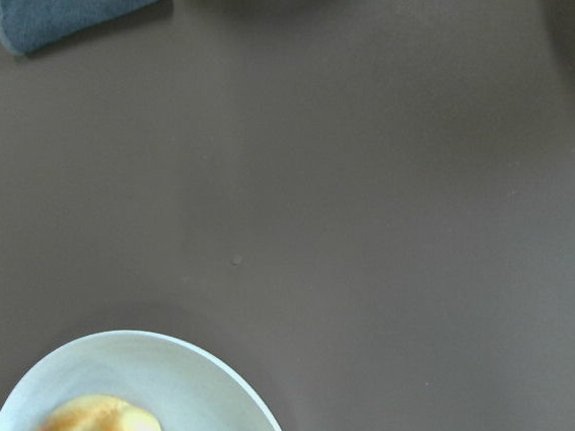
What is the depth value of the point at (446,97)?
23.5 cm
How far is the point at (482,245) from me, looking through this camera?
22.4 cm
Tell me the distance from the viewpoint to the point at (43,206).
29.1 cm
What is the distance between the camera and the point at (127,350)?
25.0 cm
